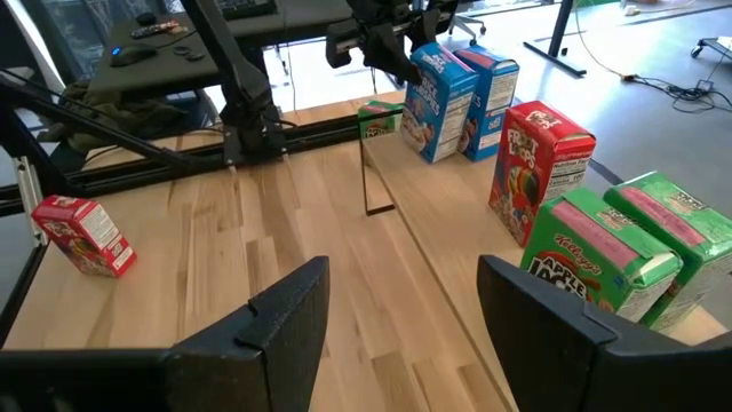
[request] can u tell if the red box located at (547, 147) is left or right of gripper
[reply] right
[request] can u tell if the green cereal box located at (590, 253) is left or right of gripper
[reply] right
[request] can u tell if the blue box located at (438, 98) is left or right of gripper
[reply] right
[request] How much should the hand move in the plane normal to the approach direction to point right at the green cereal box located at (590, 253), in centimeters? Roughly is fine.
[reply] right by 12 cm, down by 5 cm
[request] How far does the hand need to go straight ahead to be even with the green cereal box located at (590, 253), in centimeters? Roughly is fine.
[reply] 10 cm
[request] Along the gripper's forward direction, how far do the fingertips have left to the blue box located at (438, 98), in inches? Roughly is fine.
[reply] 13 in
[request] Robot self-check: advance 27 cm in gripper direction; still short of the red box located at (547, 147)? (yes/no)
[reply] no
